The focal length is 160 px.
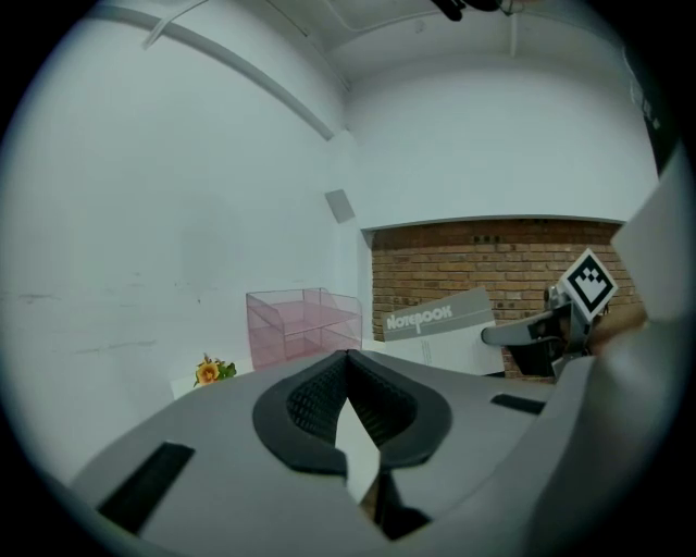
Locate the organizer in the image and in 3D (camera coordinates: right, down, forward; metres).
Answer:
(299, 321), at (-0.191, 0.196, 0.648)

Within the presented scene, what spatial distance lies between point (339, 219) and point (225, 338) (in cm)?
95.8

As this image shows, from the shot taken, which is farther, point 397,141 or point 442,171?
point 397,141

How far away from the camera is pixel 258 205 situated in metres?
0.625

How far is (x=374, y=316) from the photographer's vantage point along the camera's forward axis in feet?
3.943

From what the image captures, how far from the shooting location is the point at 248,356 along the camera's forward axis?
22.55 inches

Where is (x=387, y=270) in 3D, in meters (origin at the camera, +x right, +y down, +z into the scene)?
(0.302, -0.029, 1.156)

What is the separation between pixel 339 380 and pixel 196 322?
0.606 metres

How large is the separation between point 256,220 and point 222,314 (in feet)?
1.316

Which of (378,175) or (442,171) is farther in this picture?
(378,175)

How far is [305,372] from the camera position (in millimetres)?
77

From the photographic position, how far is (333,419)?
0.081 metres

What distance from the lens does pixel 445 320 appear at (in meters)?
0.240

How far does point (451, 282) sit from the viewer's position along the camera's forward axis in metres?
0.927

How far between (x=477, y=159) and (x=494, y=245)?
20.78 inches

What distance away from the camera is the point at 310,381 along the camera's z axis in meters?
0.070

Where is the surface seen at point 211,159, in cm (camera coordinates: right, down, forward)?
(-49.9, -42.8, 42.8)

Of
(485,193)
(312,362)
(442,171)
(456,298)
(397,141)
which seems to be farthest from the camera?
(397,141)
